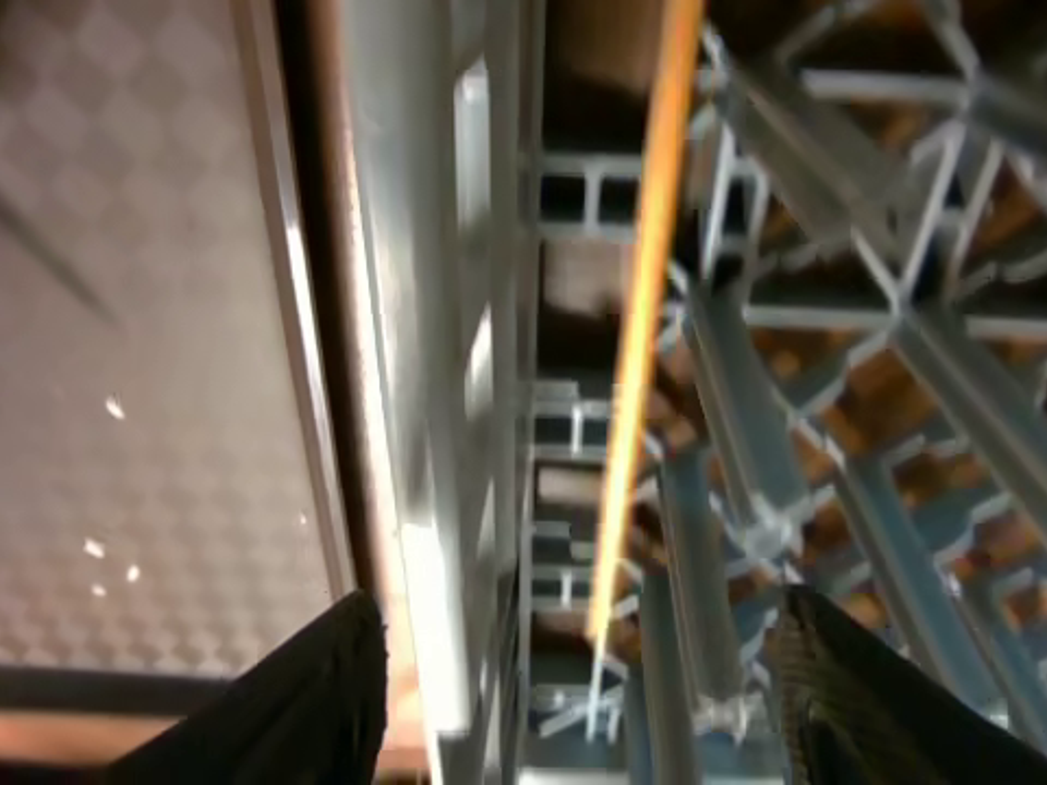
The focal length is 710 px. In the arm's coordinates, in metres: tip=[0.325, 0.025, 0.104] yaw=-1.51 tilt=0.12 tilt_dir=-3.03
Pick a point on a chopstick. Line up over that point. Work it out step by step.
Chopstick: at (638, 371)
Going straight down, the gripper lands at: (564, 297)
Error right in the image ≈ 0.019 m
Error up in the image ≈ -0.012 m
Image right, in the arm's axes = (cos(yaw), sin(yaw)) = (cos(-1.51), sin(-1.51)) = (0.061, -0.998)
Image up, in the arm's axes = (-sin(yaw), cos(yaw)) = (0.998, 0.061)
Move = error right × image right + error up × image up = 0.019 × (0.061, -0.998) + (-0.012) × (0.998, 0.061) = (-0.011, -0.020) m
Target = tip + move = (0.325, 0.025) + (-0.011, -0.020) = (0.314, 0.005) m
Length of the move = √((-0.011)² + (-0.020)²) = 0.023 m
Lined up to begin with (within 0.02 m)? 0.023 ≥ 0.02, so no
